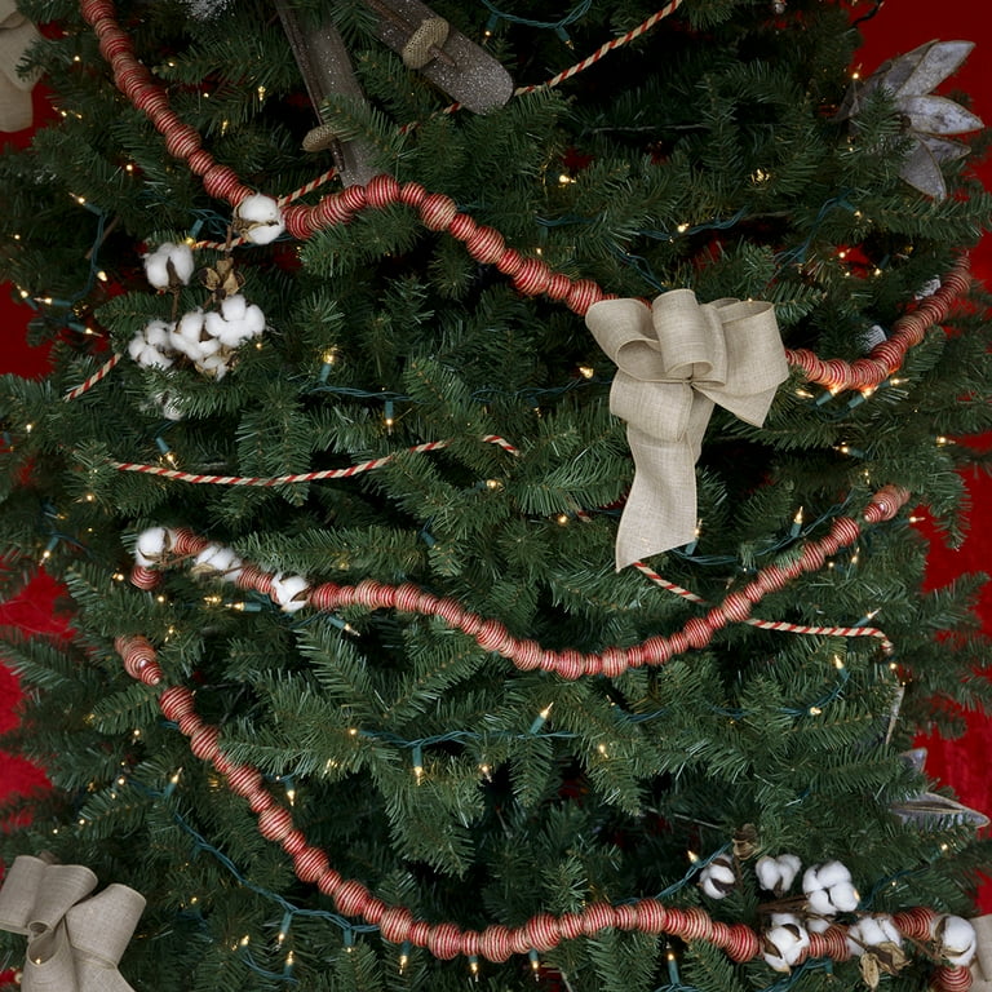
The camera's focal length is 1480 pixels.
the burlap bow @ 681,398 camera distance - 1.42 m
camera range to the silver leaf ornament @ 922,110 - 1.57 m
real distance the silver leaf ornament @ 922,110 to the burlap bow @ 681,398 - 0.45 m
